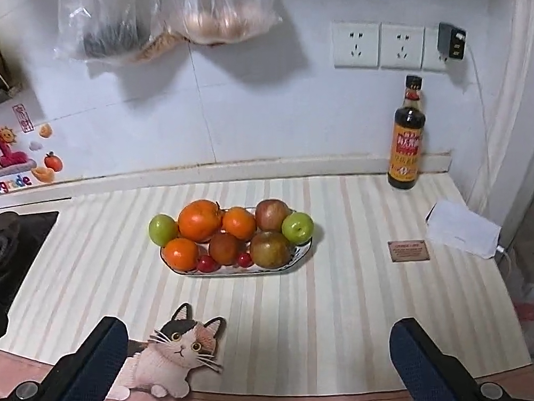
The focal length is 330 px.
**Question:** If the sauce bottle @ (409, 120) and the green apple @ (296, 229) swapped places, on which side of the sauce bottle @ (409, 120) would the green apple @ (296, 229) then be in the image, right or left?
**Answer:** right

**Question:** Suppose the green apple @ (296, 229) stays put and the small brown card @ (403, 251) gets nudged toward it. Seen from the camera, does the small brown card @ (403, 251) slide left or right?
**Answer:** left

